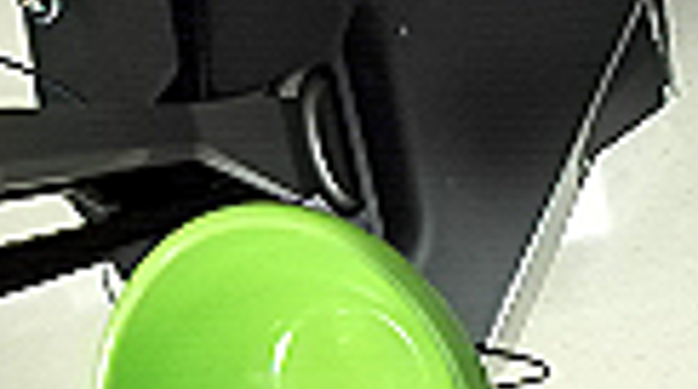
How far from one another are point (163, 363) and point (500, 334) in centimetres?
29.7

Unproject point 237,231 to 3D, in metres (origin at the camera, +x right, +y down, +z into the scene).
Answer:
(-0.033, 0.011, 0.157)

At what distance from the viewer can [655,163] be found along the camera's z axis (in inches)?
24.47

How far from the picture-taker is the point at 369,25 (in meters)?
0.435

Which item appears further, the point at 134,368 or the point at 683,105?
the point at 683,105

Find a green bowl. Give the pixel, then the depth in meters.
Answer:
(288, 357), 0.180 meters

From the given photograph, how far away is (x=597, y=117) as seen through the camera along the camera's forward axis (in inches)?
15.53

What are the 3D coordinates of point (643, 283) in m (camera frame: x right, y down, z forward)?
(0.384, 0.116, 0.644)

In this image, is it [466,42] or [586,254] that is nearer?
[466,42]

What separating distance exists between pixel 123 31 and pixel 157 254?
49.8 cm

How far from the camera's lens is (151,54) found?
1.849ft

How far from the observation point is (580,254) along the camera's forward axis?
670 mm

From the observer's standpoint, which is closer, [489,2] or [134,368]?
[134,368]

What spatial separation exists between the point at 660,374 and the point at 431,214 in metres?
0.474

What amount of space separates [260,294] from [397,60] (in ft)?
0.977

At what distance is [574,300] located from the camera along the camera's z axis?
0.680 meters

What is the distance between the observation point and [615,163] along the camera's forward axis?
0.640 meters

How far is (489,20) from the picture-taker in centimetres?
39.7
